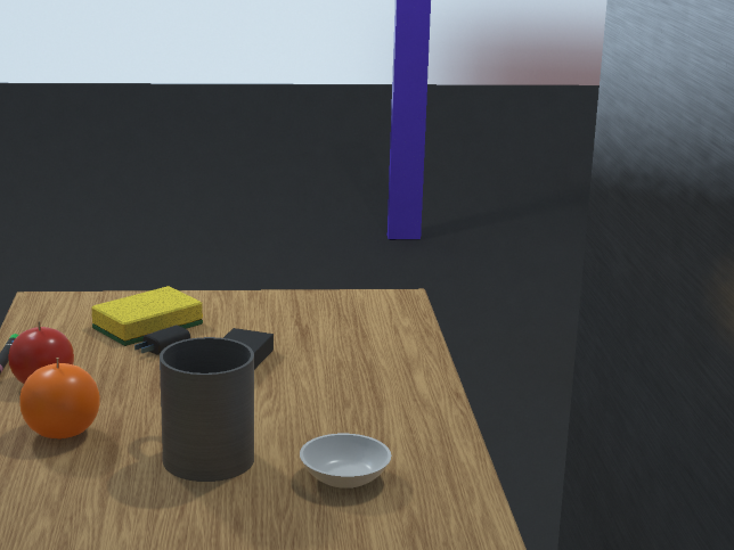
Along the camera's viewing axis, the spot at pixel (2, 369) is 1.38 metres out.
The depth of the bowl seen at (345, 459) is 1.21 metres.
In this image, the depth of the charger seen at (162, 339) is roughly 1.44 metres.
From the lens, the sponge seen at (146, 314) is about 1.48 metres away.
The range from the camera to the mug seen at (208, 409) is 1.15 metres.
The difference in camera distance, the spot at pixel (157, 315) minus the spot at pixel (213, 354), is 0.26 metres.
